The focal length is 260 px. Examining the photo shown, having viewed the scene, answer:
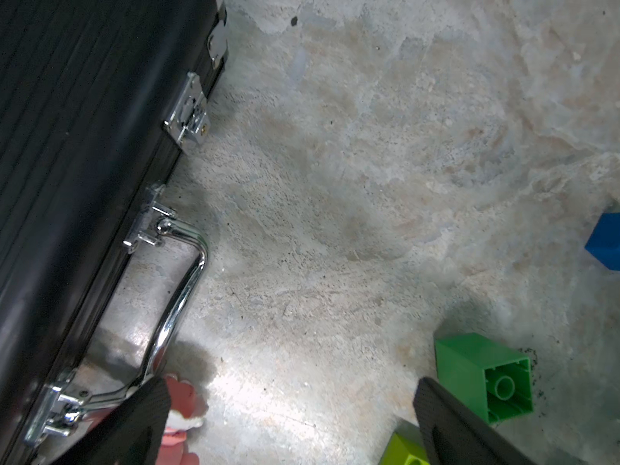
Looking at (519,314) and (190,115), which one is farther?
(519,314)

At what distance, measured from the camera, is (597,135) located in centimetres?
22.7

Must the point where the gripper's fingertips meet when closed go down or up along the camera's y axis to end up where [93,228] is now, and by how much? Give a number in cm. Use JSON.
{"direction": "up", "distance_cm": 5.3}

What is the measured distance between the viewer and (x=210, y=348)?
15.8 cm

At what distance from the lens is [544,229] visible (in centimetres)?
21.5

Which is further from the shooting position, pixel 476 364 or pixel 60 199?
pixel 476 364

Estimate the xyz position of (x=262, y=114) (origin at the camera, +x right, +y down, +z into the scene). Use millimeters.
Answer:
(-31, -70, 166)

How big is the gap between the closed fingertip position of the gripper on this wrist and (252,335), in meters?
0.077

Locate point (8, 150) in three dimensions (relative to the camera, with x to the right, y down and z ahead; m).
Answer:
(-0.105, -0.027, 0.084)

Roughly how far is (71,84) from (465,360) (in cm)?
23.1

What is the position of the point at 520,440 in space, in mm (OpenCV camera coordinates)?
(162, 151, 212)

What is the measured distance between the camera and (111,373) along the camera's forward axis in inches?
5.70

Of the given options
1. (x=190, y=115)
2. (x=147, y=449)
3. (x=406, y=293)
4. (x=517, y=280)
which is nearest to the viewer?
(x=147, y=449)

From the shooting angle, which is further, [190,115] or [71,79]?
[190,115]

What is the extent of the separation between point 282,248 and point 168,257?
7.0 centimetres

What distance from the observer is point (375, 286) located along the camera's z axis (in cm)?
18.4

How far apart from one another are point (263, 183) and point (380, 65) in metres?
0.112

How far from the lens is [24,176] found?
8.5 centimetres

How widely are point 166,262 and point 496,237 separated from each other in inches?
9.18

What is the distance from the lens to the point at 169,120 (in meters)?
0.106

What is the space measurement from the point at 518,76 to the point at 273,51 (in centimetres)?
18.4

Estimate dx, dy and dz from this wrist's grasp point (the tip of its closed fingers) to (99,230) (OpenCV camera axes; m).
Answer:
(-0.075, -0.053, 0.002)

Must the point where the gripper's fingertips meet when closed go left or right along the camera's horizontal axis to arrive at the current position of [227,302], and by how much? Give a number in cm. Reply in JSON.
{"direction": "left", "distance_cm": 4.6}

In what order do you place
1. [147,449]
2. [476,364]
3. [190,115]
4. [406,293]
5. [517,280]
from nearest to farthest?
1. [147,449]
2. [190,115]
3. [476,364]
4. [406,293]
5. [517,280]

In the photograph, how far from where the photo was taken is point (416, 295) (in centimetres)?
19.1

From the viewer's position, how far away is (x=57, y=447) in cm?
13.8

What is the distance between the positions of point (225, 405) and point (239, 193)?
12.6 centimetres
